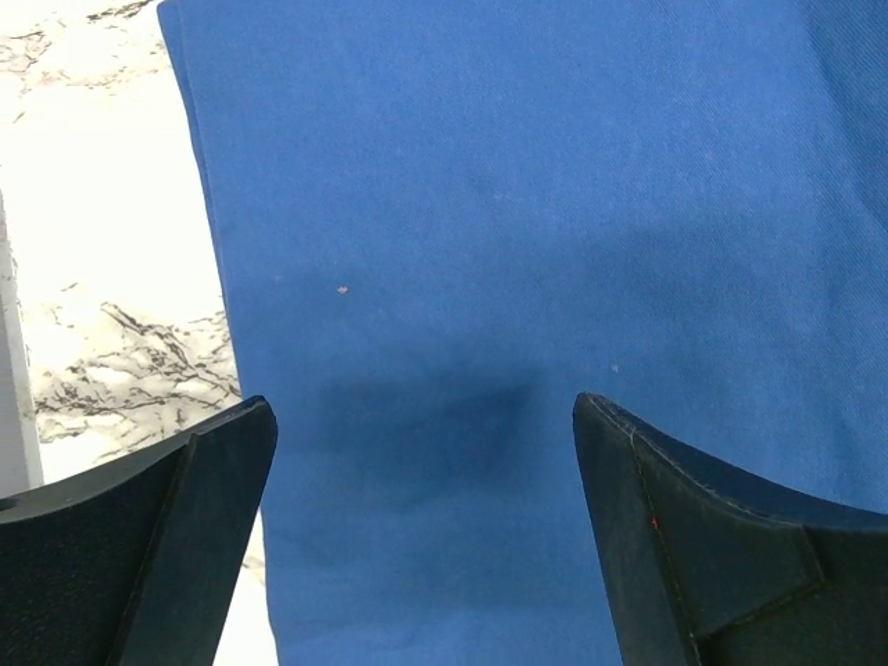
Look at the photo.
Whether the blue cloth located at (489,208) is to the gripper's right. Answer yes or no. yes
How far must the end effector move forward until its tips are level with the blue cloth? 7.3 centimeters
